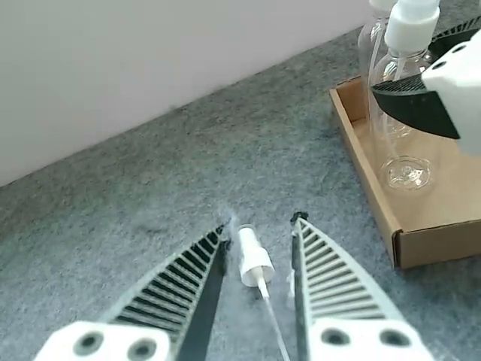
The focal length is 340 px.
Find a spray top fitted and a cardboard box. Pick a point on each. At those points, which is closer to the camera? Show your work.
Spray top fitted: at (413, 20), depth ≈ 16.4 cm
Cardboard box: at (430, 218), depth ≈ 22.1 cm
Compare the depths: 16.4 < 22.1
Closer: spray top fitted
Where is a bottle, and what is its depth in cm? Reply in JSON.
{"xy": [406, 161], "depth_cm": 25.6}
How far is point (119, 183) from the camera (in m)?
0.366
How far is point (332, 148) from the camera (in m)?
0.295
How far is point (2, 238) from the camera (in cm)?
37.2
